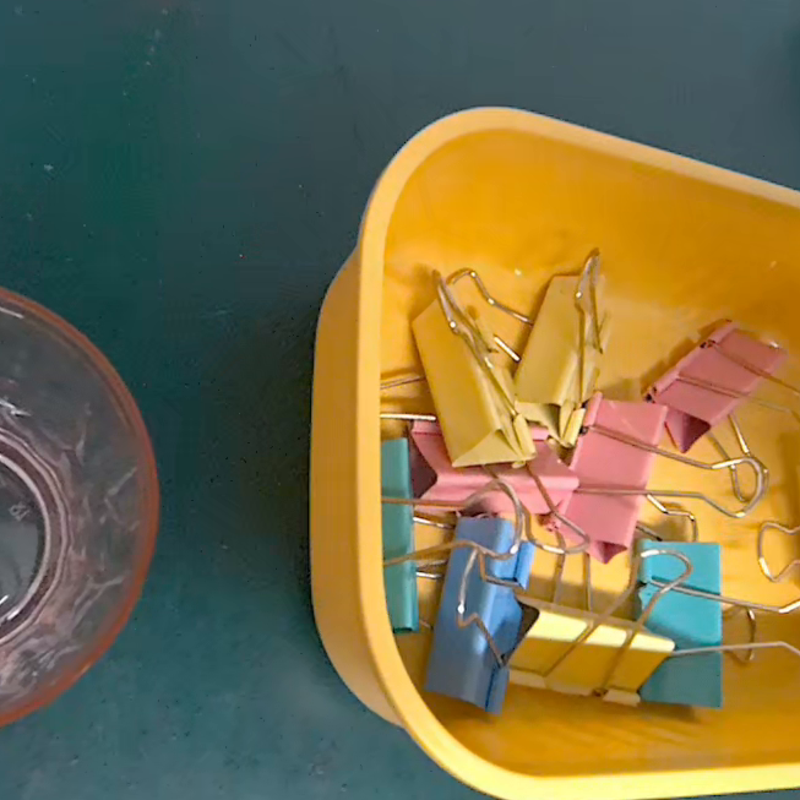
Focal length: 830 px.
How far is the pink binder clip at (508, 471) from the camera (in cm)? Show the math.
Physical span: about 5.3 cm
Edge pixels: (413, 463), (579, 477)
Span in the image = sqrt((579 - 413)^2 + (477 - 463)^2) = 167 px
Distance = focal length * physical span / span in the image = 830 * 5.3 / 167 = 26.3 cm
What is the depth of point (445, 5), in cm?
29.8
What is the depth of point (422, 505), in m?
0.230
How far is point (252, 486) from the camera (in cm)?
23.9
